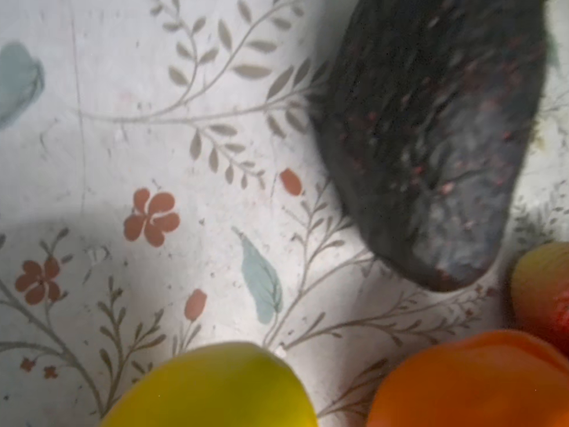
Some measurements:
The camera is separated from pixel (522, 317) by eighteen centimetres.
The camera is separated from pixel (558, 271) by seventeen centimetres.
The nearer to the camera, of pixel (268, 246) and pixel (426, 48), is pixel (426, 48).
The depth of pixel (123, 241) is eleven centimetres.
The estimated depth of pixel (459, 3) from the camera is eleven centimetres.
